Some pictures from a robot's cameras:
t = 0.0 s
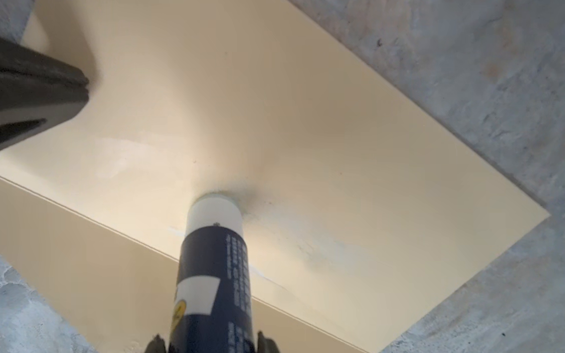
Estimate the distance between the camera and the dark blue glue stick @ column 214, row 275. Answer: It's roughly 10.1 centimetres from the lens.
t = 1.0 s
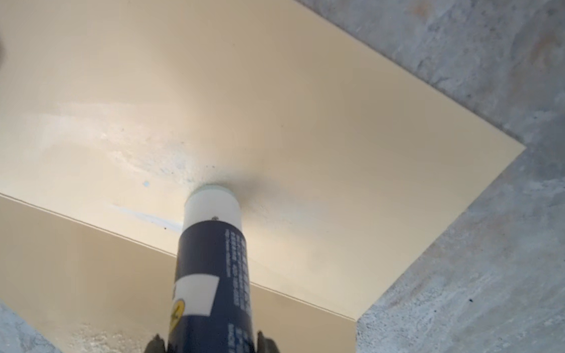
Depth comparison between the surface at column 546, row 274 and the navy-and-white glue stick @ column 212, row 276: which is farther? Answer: I'd go with the surface at column 546, row 274.
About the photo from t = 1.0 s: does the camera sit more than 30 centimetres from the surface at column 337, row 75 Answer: no
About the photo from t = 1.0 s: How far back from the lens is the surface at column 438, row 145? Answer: 15.4 centimetres or so.
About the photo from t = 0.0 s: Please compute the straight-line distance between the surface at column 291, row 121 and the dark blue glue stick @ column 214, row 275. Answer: Around 6.3 centimetres, point to point.
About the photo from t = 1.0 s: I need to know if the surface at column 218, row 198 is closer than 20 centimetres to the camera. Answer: yes
